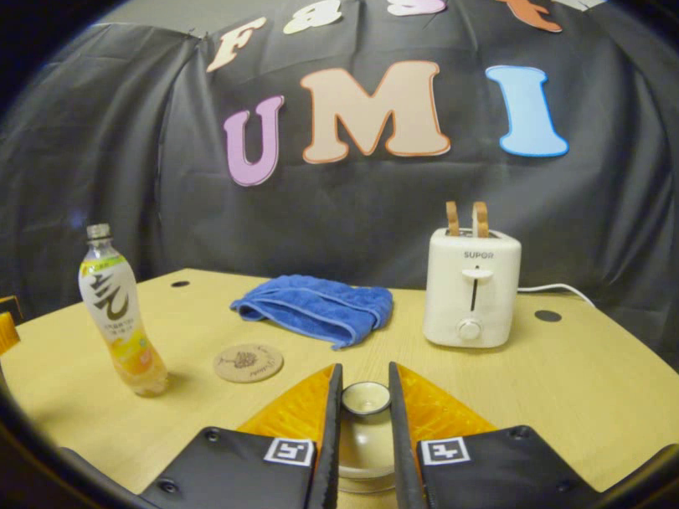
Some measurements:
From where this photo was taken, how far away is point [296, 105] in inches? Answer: 27.0
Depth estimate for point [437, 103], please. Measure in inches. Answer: 22.1
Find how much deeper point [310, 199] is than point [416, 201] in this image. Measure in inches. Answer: 3.8
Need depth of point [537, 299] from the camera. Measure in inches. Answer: 19.2
